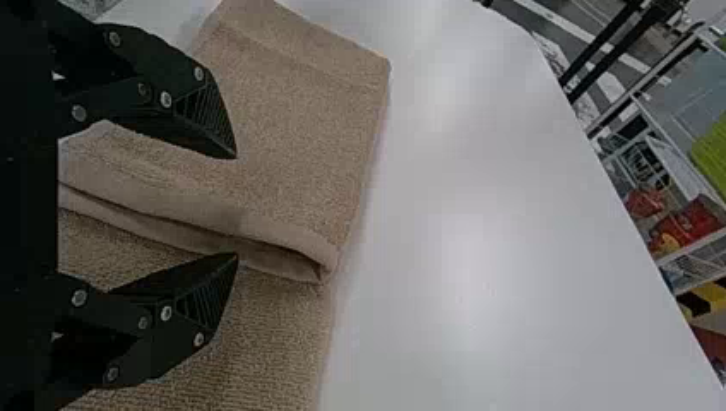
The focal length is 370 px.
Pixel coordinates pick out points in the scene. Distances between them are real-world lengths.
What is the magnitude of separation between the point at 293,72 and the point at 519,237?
0.832 feet

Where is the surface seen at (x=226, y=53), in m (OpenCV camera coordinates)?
(-0.118, -0.125, 0.309)

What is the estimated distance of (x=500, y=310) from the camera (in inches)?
10.89

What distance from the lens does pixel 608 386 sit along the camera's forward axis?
27.5 cm

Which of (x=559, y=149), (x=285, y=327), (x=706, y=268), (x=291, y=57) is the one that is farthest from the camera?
(x=706, y=268)

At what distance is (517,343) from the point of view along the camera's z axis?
264 mm

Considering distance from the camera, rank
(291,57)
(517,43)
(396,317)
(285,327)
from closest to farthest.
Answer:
1. (285,327)
2. (396,317)
3. (291,57)
4. (517,43)

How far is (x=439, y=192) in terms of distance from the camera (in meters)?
0.33

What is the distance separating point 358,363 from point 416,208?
0.14 meters

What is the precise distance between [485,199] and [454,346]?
16.0cm

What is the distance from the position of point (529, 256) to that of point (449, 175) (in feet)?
0.34

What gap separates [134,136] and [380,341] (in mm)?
195

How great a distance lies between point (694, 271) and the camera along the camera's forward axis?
1.35 m

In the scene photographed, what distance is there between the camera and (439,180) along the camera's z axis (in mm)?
343

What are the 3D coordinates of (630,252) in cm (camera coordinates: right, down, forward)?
(29.0, 5.4, 40.8)

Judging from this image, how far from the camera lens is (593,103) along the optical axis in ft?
11.16

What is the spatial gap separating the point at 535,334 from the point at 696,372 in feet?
0.59

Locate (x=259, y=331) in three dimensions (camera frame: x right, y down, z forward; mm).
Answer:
(-56, 65, 189)

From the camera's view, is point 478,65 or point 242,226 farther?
point 478,65

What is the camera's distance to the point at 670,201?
148.1cm

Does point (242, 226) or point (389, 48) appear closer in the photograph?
point (242, 226)

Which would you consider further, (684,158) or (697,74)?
(697,74)

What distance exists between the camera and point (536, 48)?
2.454 feet
